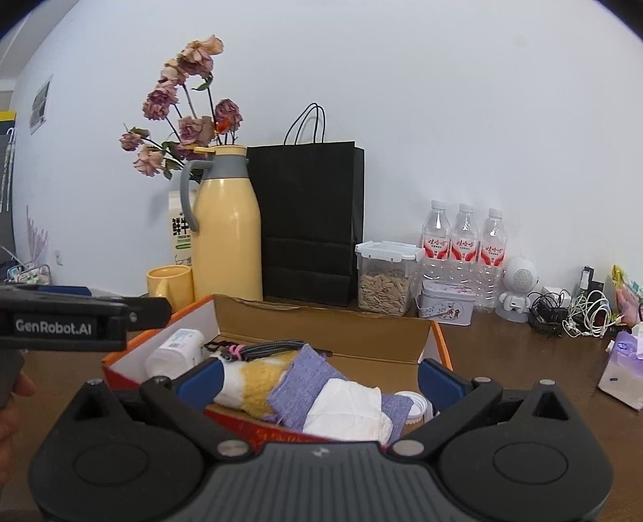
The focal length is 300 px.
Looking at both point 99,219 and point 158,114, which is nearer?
point 158,114

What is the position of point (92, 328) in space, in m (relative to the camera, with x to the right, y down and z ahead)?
(-0.102, 0.017, 0.103)

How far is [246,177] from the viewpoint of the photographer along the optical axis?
0.518 metres

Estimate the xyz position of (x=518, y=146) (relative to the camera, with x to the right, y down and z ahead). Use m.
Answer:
(0.430, -0.314, 0.497)

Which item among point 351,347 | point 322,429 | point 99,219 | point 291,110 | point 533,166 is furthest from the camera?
point 99,219

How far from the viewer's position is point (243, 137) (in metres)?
0.683

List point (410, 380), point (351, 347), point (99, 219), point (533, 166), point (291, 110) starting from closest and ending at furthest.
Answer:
point (410, 380)
point (351, 347)
point (533, 166)
point (291, 110)
point (99, 219)

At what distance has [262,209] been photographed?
61.8 centimetres

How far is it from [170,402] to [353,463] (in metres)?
0.052

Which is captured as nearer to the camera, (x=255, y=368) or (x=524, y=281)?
(x=255, y=368)

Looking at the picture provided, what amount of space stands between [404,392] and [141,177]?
39.32 inches

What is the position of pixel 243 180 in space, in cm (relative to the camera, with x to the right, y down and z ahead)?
(-14.3, -19.8, 50.6)

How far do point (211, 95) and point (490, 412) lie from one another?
910mm

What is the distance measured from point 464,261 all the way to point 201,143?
0.589 meters

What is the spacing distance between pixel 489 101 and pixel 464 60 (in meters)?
0.115

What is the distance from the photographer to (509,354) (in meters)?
0.415

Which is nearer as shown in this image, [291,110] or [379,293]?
[379,293]

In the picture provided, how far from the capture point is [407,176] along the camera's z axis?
0.600 meters

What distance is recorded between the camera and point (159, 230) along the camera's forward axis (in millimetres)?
853

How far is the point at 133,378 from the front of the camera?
0.269m

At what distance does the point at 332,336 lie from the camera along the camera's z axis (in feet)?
1.342

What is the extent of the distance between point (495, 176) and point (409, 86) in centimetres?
27.6

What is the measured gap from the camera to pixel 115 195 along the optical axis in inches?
34.73
